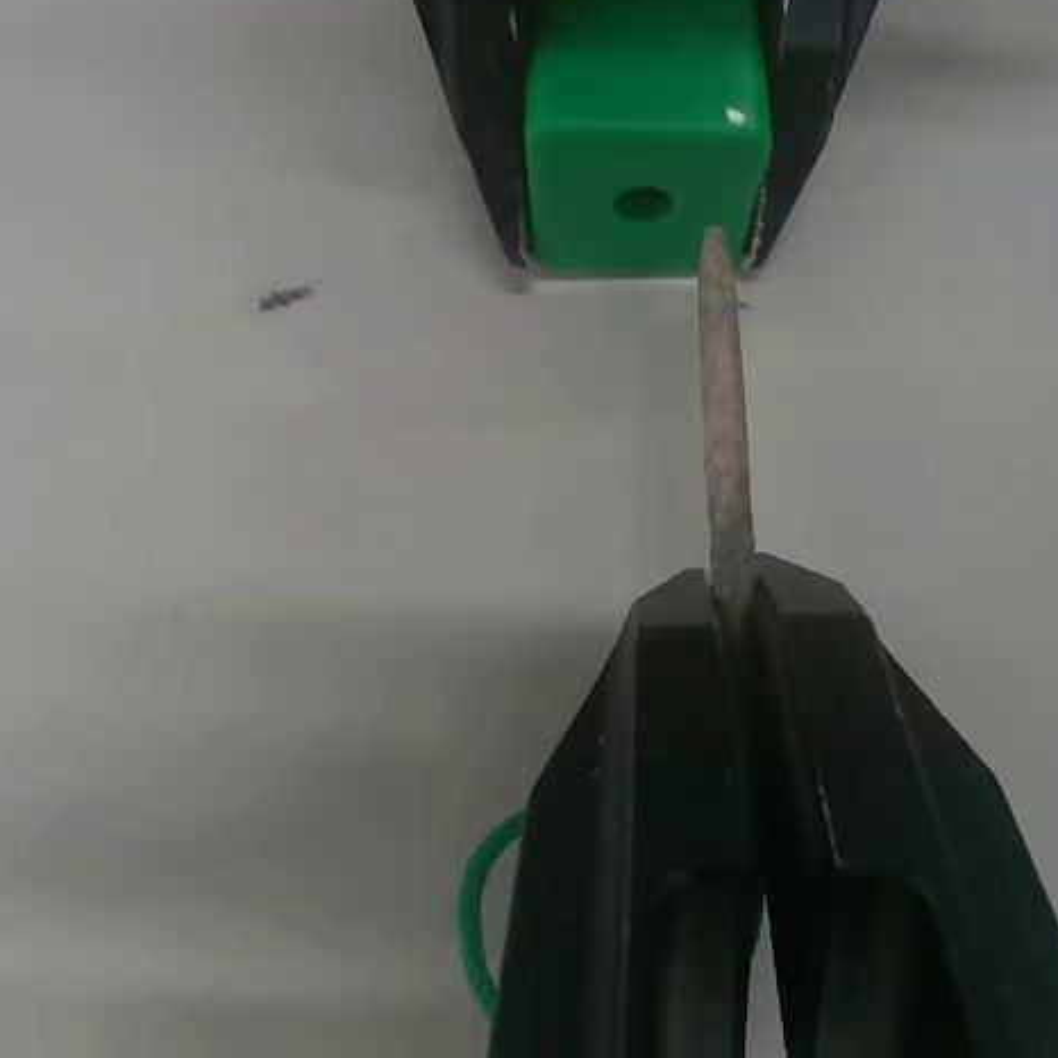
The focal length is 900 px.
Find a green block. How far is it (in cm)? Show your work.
Position in the image: (645, 132)
Edges: (527, 120), (768, 120)
Size in pixels = 768 - 527 = 241 px
Actual size ~ 2.7 cm
Distance from the camera = focal length * actual size / size in pixels = 900 * 2.7 / 241 = 10.1 cm
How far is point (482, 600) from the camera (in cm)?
10.7
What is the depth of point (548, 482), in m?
0.11
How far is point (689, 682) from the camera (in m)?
0.07
